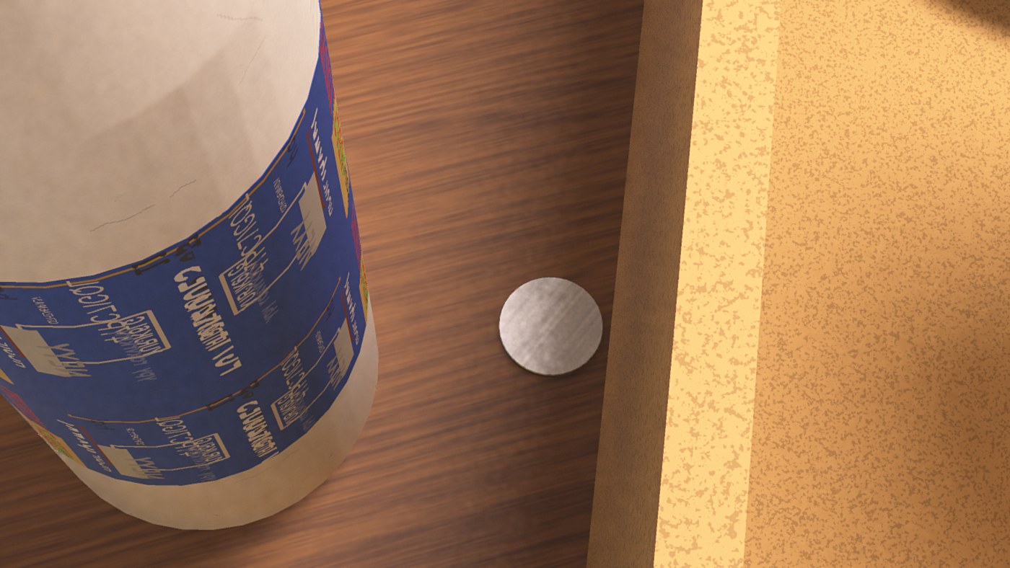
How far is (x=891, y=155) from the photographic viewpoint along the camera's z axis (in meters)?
0.39

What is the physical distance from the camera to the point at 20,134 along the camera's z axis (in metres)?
0.18

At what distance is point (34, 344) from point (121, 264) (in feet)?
0.10

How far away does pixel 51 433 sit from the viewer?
299 mm

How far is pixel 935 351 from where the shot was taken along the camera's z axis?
0.37 metres

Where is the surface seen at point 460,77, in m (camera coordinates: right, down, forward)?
(-0.011, -0.050, 0.396)

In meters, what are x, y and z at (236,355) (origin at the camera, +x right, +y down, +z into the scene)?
(-0.043, 0.012, 0.263)

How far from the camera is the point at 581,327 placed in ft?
1.22

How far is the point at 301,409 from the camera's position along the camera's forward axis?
308 mm

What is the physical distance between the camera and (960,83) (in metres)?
0.39

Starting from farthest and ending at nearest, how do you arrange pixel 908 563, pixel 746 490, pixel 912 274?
pixel 912 274 > pixel 908 563 > pixel 746 490

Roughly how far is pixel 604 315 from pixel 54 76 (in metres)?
0.21

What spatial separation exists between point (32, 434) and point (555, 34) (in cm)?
15.6

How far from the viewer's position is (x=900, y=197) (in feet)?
1.26

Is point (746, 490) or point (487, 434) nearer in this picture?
point (746, 490)

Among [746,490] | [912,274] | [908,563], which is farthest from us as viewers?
[912,274]

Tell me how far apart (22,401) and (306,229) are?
0.07m

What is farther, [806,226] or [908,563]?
[806,226]

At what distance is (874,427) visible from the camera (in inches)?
14.28

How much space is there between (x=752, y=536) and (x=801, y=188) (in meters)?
0.09

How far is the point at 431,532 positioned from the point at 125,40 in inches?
7.75

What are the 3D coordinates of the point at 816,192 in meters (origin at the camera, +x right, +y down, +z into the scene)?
(0.073, -0.022, 0.383)

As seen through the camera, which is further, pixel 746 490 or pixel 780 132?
pixel 780 132
